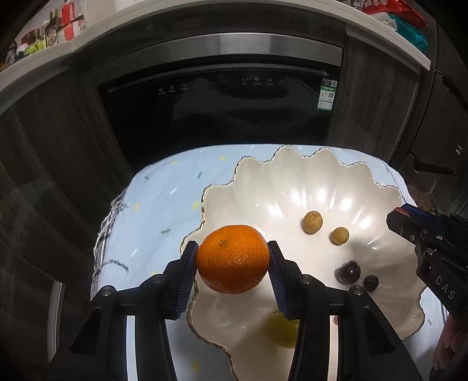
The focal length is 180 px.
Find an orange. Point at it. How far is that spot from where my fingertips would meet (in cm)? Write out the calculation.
Where the fingertips would meet: at (232, 247), depth ≈ 13.1 cm
Orange: at (233, 257), depth ≈ 8.9 cm
Ahead = object depth - fingertip depth = 8.9 - 13.1 = -4.2 cm
Right of the fingertips ≈ 0.0 cm
Down from the fingertips ≈ -0.6 cm
Distance = √(ahead² + right² + down²) = √((-4.2)² + 0.0² + (-0.6)²) = 4.2 cm
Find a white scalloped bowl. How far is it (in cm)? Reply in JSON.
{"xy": [268, 196], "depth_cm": 22.0}
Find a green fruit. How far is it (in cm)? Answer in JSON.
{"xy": [281, 331], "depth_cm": 11.2}
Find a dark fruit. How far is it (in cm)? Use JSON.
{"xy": [350, 271], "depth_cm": 15.4}
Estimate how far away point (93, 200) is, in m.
0.366
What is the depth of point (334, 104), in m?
0.351
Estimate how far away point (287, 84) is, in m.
0.326
